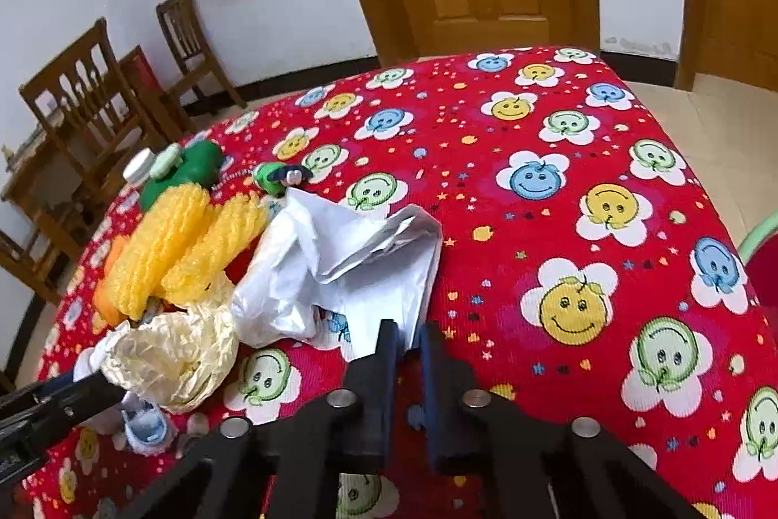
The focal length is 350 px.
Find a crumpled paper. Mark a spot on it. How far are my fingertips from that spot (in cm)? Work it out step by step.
Where the fingertips would meet: pixel (415, 335), depth ≈ 12.9 cm
Crumpled paper: pixel (353, 272), depth ≈ 13.9 cm
Ahead = object depth - fingertip depth = 13.9 - 12.9 = 1.0 cm
Right of the fingertips ≈ -2.5 cm
Down from the fingertips ≈ -2.3 cm
Straight-line distance = √(ahead² + right² + down²) = √(1.0² + (-2.5)² + (-2.3)²) = 3.5 cm
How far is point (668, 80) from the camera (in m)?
1.039
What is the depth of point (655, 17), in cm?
86.3
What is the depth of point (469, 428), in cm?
7.0
